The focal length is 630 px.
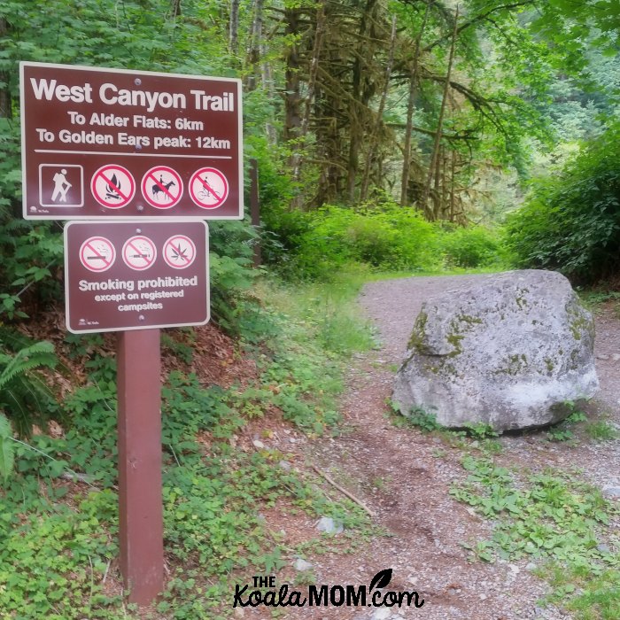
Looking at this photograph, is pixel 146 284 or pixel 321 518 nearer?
pixel 146 284

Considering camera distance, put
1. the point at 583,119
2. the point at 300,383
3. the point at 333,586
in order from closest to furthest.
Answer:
the point at 333,586 → the point at 300,383 → the point at 583,119

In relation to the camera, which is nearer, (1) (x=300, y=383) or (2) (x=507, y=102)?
(1) (x=300, y=383)

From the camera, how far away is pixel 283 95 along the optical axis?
17672 millimetres

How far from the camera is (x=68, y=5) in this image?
471 cm

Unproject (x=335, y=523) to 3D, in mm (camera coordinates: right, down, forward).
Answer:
(176, 1493, 4406)

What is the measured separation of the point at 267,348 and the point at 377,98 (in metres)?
18.6

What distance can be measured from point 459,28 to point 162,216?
62.2ft

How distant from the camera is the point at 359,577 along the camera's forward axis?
397cm

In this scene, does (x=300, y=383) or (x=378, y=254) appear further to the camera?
(x=378, y=254)

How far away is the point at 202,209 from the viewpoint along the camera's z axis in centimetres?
356

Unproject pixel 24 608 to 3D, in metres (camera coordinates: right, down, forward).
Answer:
(-1.42, 1.49, 3.14)

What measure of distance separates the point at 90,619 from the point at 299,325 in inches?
199

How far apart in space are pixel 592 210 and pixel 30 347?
34.2ft

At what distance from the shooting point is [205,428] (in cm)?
487

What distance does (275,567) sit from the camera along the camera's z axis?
3.93 meters

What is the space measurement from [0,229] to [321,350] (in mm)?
3930

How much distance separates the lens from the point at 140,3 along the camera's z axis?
5.82 meters

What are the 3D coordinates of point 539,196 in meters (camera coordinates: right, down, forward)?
(4.72, -2.34, 12.95)

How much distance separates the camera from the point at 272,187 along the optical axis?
1191cm

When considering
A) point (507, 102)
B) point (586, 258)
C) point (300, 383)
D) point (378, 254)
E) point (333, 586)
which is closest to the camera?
point (333, 586)

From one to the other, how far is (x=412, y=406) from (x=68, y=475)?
3.09 metres

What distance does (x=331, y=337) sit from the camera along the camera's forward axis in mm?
7734
